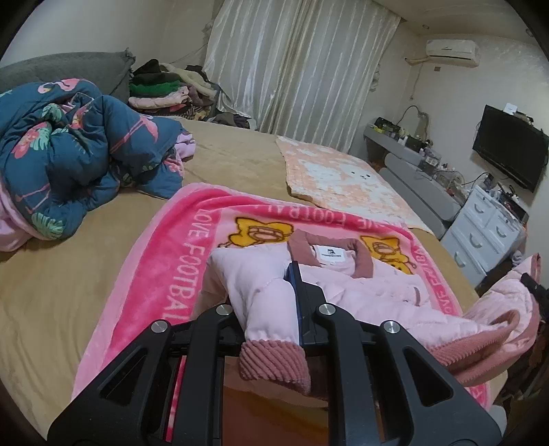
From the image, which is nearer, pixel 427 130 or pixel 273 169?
pixel 273 169

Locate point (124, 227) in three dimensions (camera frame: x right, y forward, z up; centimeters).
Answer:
(-40.6, 46.7, -2.6)

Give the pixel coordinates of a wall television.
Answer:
(508, 151)

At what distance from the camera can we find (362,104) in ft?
7.634

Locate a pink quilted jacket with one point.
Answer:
(371,292)

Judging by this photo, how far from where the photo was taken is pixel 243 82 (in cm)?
216.9

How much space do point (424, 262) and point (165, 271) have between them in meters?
0.815

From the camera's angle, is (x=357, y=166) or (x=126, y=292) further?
(x=357, y=166)

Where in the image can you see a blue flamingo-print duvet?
(69, 154)

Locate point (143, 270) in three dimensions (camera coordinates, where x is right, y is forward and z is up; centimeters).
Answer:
(-27.8, 38.1, -11.1)

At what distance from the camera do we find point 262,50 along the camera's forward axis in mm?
1908

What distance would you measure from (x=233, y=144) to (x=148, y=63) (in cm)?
140.0

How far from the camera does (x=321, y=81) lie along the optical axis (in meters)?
2.186

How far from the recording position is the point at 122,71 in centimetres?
107.3

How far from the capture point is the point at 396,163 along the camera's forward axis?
77.81 inches

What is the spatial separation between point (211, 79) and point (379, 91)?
2.215 metres

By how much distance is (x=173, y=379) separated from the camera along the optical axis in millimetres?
52

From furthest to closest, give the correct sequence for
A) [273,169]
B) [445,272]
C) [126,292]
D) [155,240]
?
1. [273,169]
2. [445,272]
3. [155,240]
4. [126,292]

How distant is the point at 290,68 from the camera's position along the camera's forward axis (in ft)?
6.685

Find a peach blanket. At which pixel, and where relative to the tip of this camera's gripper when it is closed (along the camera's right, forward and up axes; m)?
[336, 175], offset (0.349, 0.999, 0.275)

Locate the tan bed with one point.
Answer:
(51, 292)

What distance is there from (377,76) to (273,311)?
314.9cm
